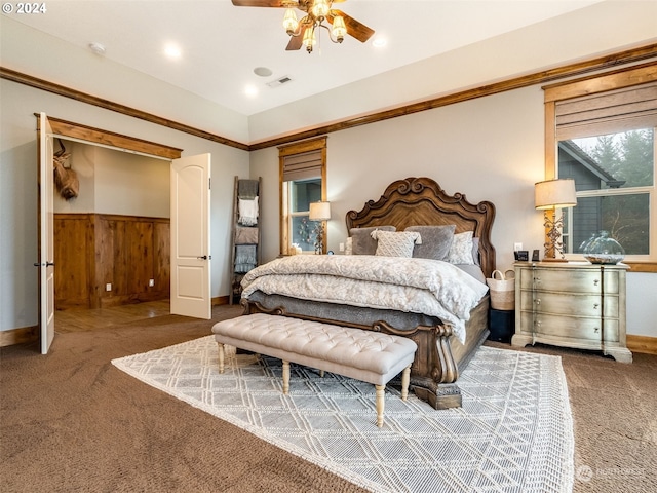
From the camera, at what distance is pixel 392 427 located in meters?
1.78

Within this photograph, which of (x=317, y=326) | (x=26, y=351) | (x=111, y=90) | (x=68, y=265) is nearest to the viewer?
(x=317, y=326)

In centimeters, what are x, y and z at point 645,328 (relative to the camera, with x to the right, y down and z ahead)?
(307, 79, 313)

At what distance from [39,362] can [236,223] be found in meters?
3.53

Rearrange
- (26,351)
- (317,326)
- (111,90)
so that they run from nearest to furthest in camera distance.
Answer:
(317,326) < (26,351) < (111,90)

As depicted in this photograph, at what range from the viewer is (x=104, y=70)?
4.20 m

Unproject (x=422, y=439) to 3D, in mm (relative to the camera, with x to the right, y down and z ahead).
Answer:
(489, 1003, 1680)

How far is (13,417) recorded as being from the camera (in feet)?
6.29

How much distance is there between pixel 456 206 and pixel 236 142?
4.12 metres

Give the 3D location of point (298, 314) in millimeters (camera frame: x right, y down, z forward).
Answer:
(-259, 584, 2760)

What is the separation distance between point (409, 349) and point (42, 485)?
1880mm

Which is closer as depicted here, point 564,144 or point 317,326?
point 317,326

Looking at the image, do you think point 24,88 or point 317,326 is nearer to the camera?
point 317,326

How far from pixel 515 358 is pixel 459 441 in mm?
1602

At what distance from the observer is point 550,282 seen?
3.13 meters

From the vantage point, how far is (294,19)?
99.2 inches

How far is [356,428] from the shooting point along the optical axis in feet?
5.84

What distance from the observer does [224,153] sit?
592 centimetres

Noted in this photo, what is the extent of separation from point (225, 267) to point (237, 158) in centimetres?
209

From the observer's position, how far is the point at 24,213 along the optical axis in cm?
359

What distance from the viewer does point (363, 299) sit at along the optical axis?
7.75 ft

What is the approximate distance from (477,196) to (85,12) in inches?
189

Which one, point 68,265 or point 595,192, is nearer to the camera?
point 595,192
